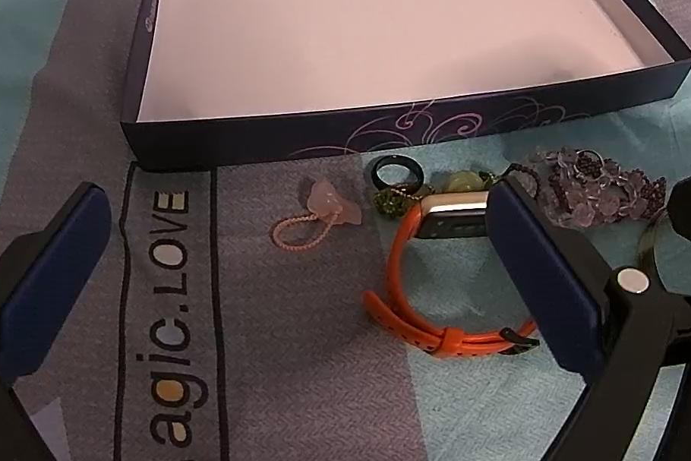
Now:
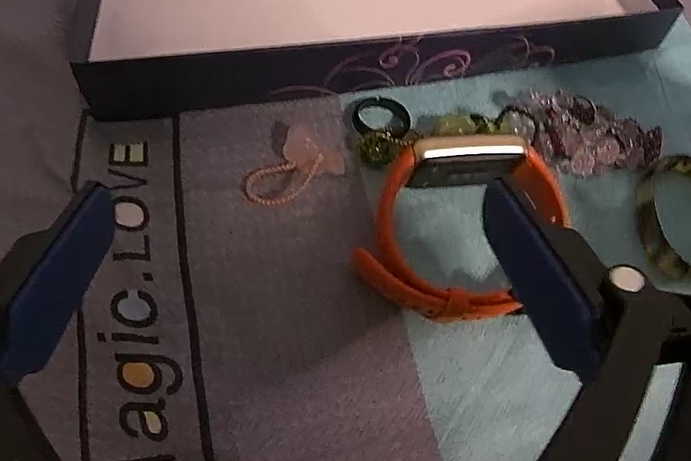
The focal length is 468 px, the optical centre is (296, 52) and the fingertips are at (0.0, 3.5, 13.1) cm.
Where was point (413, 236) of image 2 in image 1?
[418, 281]
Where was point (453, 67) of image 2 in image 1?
[466, 128]
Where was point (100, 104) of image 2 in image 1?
[147, 157]
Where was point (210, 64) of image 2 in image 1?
[245, 126]
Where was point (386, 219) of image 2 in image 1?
[395, 264]
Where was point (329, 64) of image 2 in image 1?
[350, 127]
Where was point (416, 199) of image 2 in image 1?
[424, 247]
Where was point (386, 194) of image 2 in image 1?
[396, 243]
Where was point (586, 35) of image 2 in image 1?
[598, 91]
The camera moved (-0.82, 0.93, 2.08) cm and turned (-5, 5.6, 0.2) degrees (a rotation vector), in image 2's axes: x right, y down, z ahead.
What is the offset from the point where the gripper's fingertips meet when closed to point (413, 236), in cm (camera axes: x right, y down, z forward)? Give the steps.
Same point in image 1: (418, 281)
Lens distortion: too large to triangulate
Depth by eye: about 14.4 cm
Right of the camera: about 3.9 cm
Down from the camera: about 6.1 cm
Offset = (right, down, depth) - fingertips = (3.9, 6.1, 14.4) - (0.0, 3.5, 13.1) = (3.9, 2.6, 1.3) cm
Would the fingertips close on that exact spot? no
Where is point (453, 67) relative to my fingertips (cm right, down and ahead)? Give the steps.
Same point in image 1: (466, 128)
Lens distortion: too large to triangulate
Depth by eye: about 18.3 cm
Right of the camera: about 6.4 cm
Down from the camera: about 0.6 cm
Offset = (right, down, depth) - fingertips = (6.4, 0.6, 18.3) - (0.0, 3.5, 13.1) = (6.4, -2.9, 5.2) cm
Would the fingertips close on that exact spot? no
